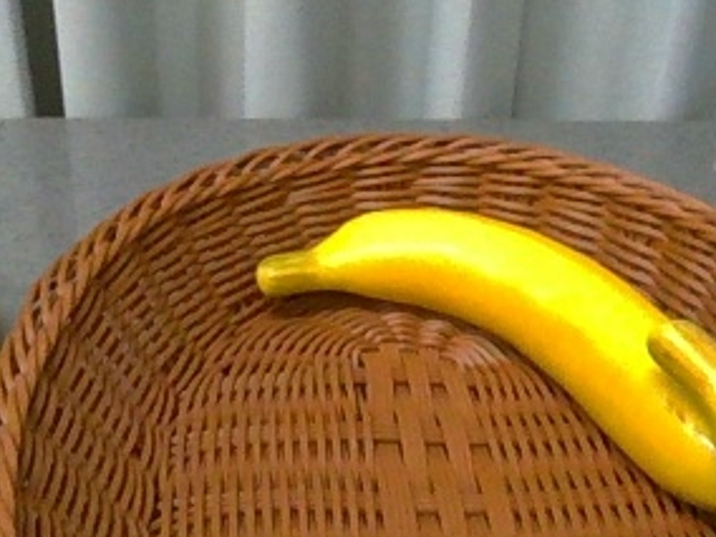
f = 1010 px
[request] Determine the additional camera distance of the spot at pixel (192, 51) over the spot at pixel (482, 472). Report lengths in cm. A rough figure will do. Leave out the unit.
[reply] 31
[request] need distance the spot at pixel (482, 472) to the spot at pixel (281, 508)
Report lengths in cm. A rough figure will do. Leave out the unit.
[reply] 7
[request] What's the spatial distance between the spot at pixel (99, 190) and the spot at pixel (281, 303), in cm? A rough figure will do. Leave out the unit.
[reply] 17
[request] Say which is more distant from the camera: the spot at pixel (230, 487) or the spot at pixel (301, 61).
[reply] spot at pixel (301, 61)
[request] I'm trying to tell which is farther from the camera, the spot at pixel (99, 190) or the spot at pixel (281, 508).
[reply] spot at pixel (99, 190)
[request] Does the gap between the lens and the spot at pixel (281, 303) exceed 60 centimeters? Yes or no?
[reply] no
